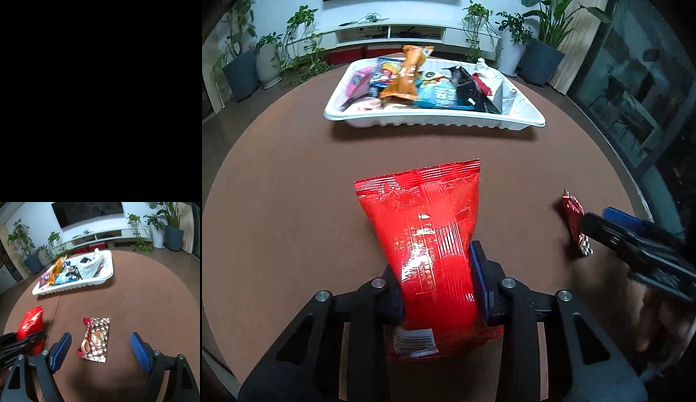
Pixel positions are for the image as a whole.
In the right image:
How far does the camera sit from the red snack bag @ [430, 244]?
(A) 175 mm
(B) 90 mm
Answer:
(B)
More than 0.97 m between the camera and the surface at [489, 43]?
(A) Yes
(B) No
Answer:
(A)
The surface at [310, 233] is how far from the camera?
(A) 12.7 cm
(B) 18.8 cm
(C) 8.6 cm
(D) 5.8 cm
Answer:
(A)
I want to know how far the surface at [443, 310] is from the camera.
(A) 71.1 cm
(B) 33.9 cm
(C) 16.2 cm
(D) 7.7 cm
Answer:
(D)
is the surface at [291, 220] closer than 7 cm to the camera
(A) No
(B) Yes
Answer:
(A)
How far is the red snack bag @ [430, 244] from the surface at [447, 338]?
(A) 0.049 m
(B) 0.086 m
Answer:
(A)
